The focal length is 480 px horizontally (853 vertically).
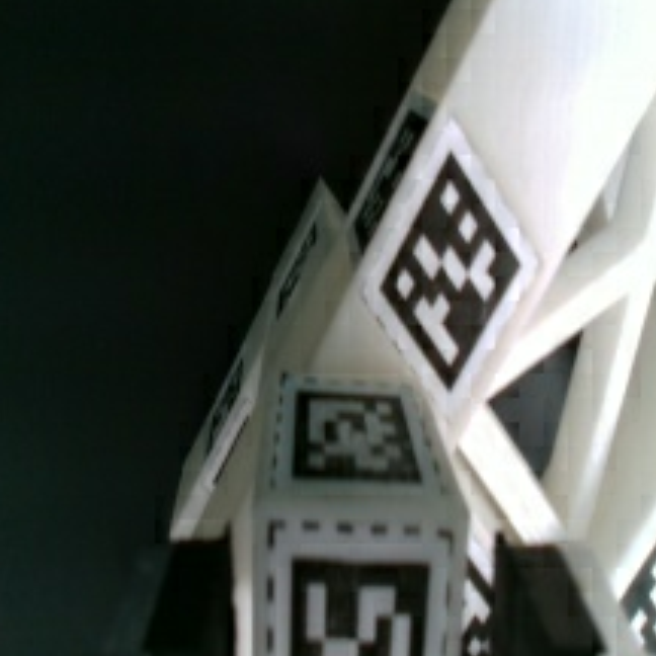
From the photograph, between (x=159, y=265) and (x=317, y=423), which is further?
(x=159, y=265)

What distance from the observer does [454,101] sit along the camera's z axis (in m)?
0.090

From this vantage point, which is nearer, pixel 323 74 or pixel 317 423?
pixel 317 423

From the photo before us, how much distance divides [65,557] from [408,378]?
185 millimetres

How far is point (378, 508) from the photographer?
6.5 centimetres

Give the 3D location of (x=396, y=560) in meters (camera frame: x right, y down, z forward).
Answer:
(0.010, 0.019, 0.069)

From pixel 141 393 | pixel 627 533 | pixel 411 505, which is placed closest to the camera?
pixel 411 505

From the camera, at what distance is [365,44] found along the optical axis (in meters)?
0.183

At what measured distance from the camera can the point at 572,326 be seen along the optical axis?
10.9cm

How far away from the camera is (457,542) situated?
0.215 feet

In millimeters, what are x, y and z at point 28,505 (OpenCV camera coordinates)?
(-130, 43, 210)

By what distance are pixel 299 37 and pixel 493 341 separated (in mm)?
113

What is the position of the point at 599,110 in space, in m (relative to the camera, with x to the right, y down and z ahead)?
(0.052, -0.023, 0.092)

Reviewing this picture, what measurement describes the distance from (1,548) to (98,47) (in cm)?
13.3

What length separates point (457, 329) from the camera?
98 mm

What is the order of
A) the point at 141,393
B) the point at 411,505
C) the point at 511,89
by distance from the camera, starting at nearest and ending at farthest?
1. the point at 411,505
2. the point at 511,89
3. the point at 141,393

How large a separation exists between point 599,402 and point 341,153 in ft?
0.354

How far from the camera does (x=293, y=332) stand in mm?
123

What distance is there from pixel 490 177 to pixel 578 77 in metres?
0.019

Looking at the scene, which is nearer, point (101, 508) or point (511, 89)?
point (511, 89)

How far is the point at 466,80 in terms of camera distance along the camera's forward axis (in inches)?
3.54

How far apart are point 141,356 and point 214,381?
30mm

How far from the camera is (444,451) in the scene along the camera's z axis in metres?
0.074
